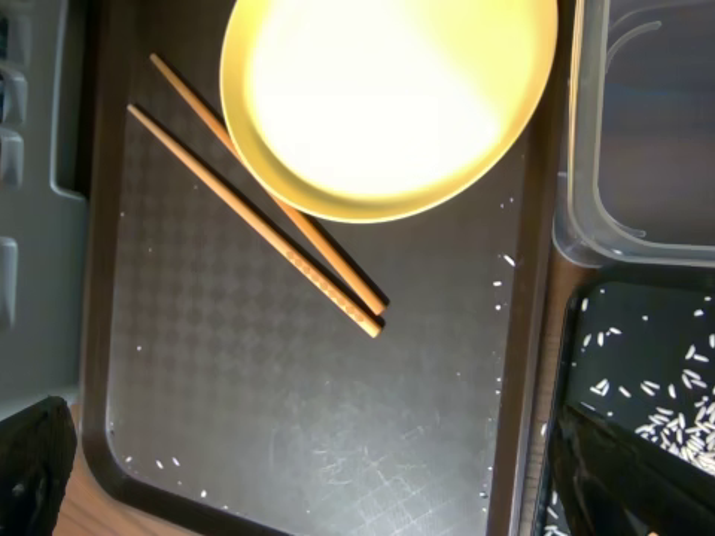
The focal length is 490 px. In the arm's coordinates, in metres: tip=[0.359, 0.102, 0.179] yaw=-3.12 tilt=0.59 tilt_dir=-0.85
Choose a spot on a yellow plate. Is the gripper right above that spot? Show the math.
Yellow plate: at (380, 90)
Spot straight below the gripper: (440, 334)
Gap right in the image ≈ -0.033 m
Gap up in the image ≈ 0.139 m
Image right, in the arm's axes = (cos(yaw), sin(yaw)) = (cos(-3.12), sin(-3.12)) = (-1.000, -0.022)
Image up, in the arm's axes = (-sin(yaw), cos(yaw)) = (0.022, -1.000)
Move = gap right × image right + gap up × image up = -0.033 × (-1.000, -0.022) + 0.139 × (0.022, -1.000) = (0.036, -0.138) m
Goal = tip + move = (0.359, 0.102) + (0.036, -0.138) = (0.395, -0.036) m
Distance to move = √(0.036² + (-0.138)²) = 0.143 m
Lined up (within 0.02 m)? 0.143 ≥ 0.02, so no
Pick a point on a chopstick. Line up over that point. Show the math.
Chopstick: at (318, 277)
Spot straight below the gripper: (440, 334)
Gap right in the image ≈ -0.071 m
Gap up in the image ≈ 0.031 m
Image right, in the arm's axes = (cos(yaw), sin(yaw)) = (cos(-3.12), sin(-3.12)) = (-1.000, -0.022)
Image up, in the arm's axes = (-sin(yaw), cos(yaw)) = (0.022, -1.000)
Move = gap right × image right + gap up × image up = -0.071 × (-1.000, -0.022) + 0.031 × (0.022, -1.000) = (0.072, -0.029) m
Goal = tip + move = (0.359, 0.102) + (0.072, -0.029) = (0.431, 0.073) m
Distance to move = √(0.072² + (-0.029)²) = 0.078 m
Lined up before the move (within 0.02 m)? 0.078 ≥ 0.02, so no
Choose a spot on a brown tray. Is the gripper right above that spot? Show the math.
Brown tray: at (334, 429)
Spot straight below the gripper: (440, 334)
Gap right in the image ≈ -0.062 m
Gap up in the image ≈ -0.062 m
Image right, in the arm's axes = (cos(yaw), sin(yaw)) = (cos(-3.12), sin(-3.12)) = (-1.000, -0.022)
Image up, in the arm's axes = (-sin(yaw), cos(yaw)) = (0.022, -1.000)
Move = gap right × image right + gap up × image up = -0.062 × (-1.000, -0.022) + (-0.062) × (0.022, -1.000) = (0.061, 0.063) m
Goal = tip + move = (0.359, 0.102) + (0.061, 0.063) = (0.420, 0.165) m
Distance to move = √(0.061² + 0.063²) = 0.088 m
Lined up (within 0.02 m)? 0.088 ≥ 0.02, so no
